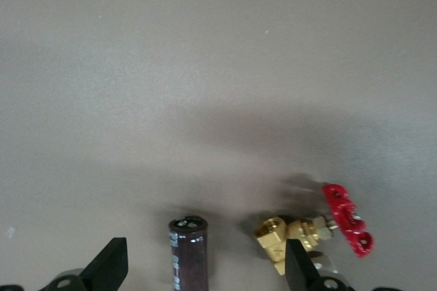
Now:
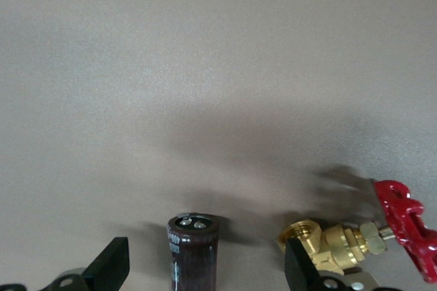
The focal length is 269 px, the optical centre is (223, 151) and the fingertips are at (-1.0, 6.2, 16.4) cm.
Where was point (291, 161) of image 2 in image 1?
[264, 171]
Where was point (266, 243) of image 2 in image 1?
[246, 236]
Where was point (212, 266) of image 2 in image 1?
[204, 256]
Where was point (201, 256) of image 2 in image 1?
[195, 249]
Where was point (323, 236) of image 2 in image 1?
[286, 229]
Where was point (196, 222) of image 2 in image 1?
[189, 222]
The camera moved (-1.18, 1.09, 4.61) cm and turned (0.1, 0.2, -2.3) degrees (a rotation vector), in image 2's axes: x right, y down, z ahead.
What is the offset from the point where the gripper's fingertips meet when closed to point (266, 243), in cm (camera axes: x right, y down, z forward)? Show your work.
Same point in image 1: (246, 236)
Lens distortion: small
With the camera's turn undone = (246, 236) rotated by (-0.1, -0.2, 2.3) degrees = (242, 237)
Shift in x = 242 - 266 = -24 px
Pixels from centre = 242 - 223 = 19 px
Depth = (focal length × move right - pixels from centre × move ahead) / shift = (269 × (-1.18) - 19 × 4.61) / (-24) = (-317.42 - 87.59) / (-24) = -405.01 / (-24) = 16.9 cm
Right of the camera = (x - centre x) × depth / focal length = (266 - 223) × 16.9 / 269 = 2.7 cm
Down from the camera = (y - centre y) × depth / focal length = (243 - 151) × 16.9 / 269 = 5.8 cm
From the fingertips = (right, down, depth) - fingertips = (2.7, 5.8, 16.9) - (-1.0, 6.2, 16.4) = (3.7, -0.4, 0.5) cm
Is that point where the fingertips would close? maybe
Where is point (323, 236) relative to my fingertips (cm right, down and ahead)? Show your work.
Same point in image 1: (286, 229)
Lens distortion: small
With the camera's turn undone = (286, 229) rotated by (-0.1, -0.2, 2.3) degrees = (282, 232)
Shift in x = 282 - 323 = -41 px
Pixels from centre = 282 - 223 = 59 px
Depth = (focal length × move right - pixels from centre × move ahead) / shift = (269 × (-1.18) - 59 × 4.61) / (-41) = (-317.42 - 271.99) / (-41) = -589.41 / (-41) = 14.4 cm
Right of the camera = (x - centre x) × depth / focal length = (323 - 223) × 14.4 / 269 = 5.4 cm
Down from the camera = (y - centre y) × depth / focal length = (236 - 151) × 14.4 / 269 = 4.6 cm
From the fingertips = (right, down, depth) - fingertips = (5.4, 4.6, 14.4) - (-1.0, 6.2, 16.4) = (6.4, -1.6, -2.0) cm
Is that point where the fingertips would close? no
